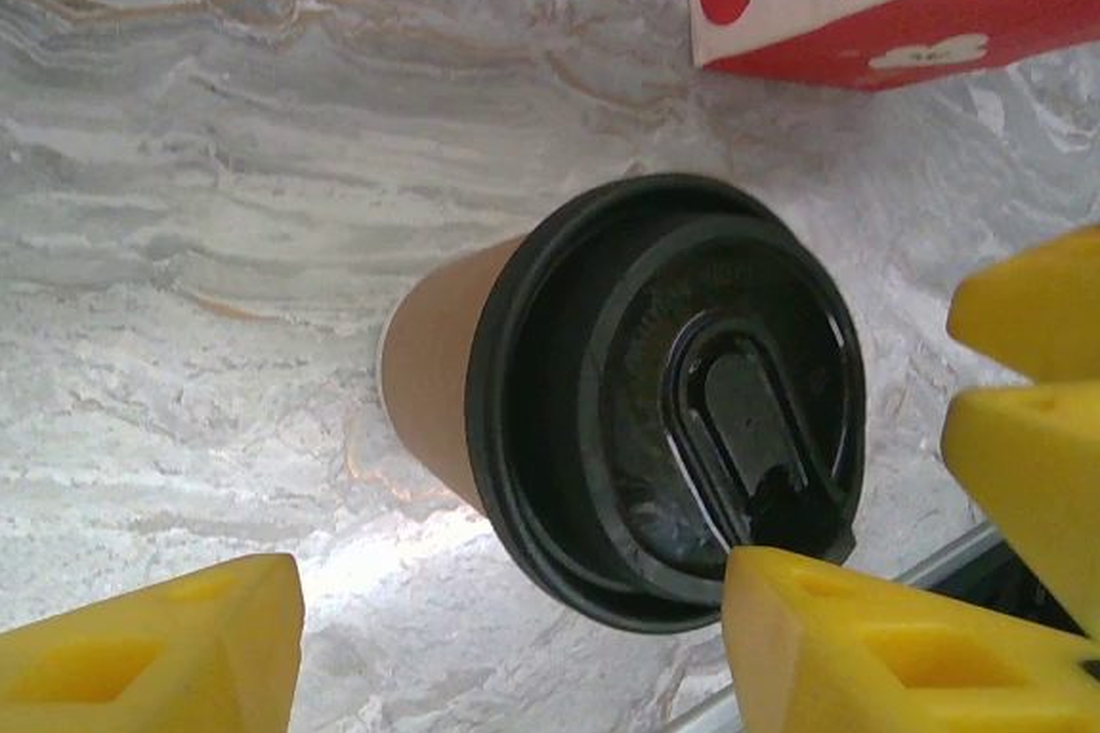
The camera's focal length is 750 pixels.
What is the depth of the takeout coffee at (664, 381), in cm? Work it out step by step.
True size ≈ 8.6 cm
Opposite edges: (664, 174), (664, 632)
Apparent size = 632 - 174 = 458 px
Distance from the camera = focal length × true size / apparent size = 750 × 8.6 / 458 = 14.1 cm
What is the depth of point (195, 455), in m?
0.193
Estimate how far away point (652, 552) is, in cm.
12.8
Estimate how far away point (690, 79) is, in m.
0.274
